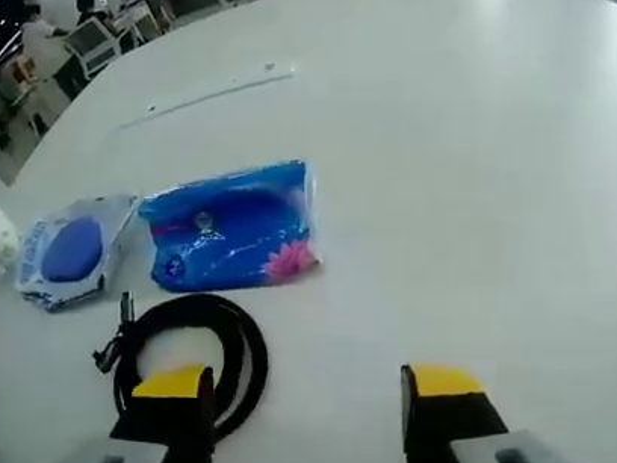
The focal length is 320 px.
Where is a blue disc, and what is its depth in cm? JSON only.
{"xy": [74, 251], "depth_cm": 26.5}
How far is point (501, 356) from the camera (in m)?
0.143
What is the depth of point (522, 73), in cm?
27.9
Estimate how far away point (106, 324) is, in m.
0.222
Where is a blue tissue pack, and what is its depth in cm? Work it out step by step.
Pixel: (229, 232)
Edge pixels: (221, 176), (243, 286)
Size in pixels = √((243 - 221)² + (286 - 176)²) = 112 px
True size ≈ 7.8 cm
Depth = focal length · true size / size in pixels = 320 · 7.8 / 112 = 22.3 cm
